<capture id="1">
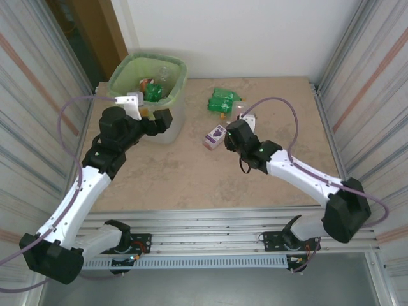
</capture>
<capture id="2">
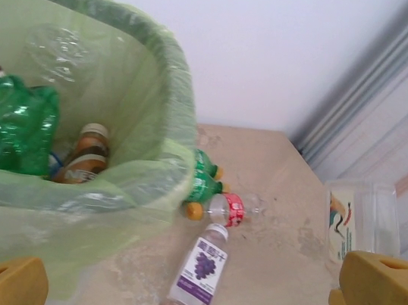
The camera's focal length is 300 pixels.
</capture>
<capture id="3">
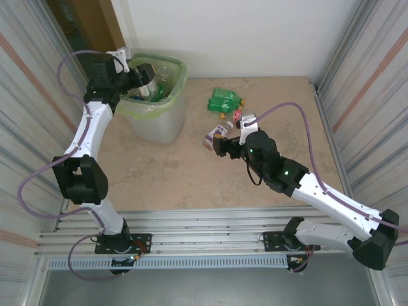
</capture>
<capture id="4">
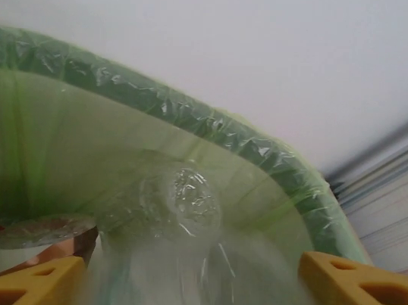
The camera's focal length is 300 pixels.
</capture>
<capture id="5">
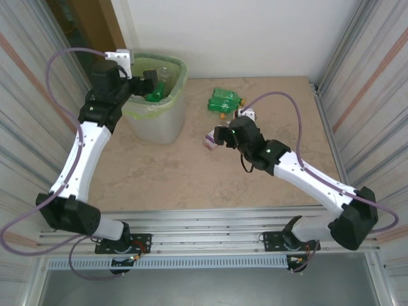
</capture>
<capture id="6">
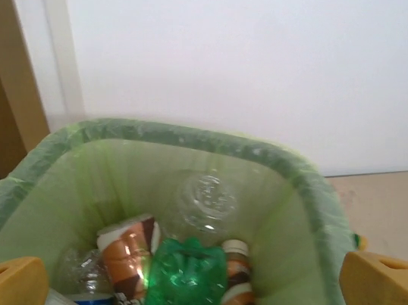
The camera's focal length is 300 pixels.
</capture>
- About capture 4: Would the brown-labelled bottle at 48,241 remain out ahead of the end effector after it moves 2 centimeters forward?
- yes
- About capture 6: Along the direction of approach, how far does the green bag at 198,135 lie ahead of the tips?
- Something like 19.8 centimeters.
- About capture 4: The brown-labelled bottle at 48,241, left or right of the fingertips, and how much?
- Estimate: 7.2 centimeters to the left.
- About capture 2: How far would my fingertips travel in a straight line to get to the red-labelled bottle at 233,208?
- 43.3 centimeters.
